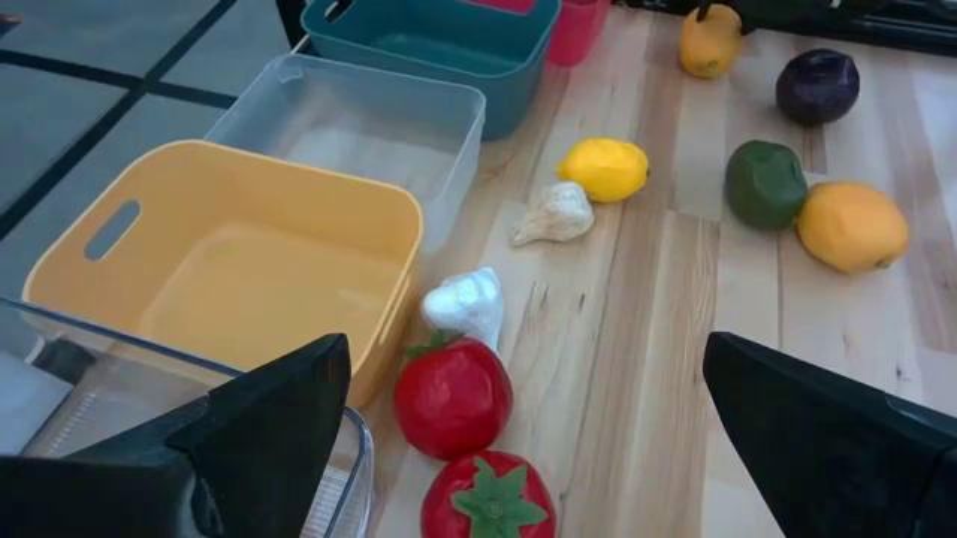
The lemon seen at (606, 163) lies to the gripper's right.
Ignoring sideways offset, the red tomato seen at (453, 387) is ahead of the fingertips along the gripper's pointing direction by 12 cm.
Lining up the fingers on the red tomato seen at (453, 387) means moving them 3 cm left and 9 cm down.
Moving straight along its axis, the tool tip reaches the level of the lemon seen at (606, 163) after 28 cm.
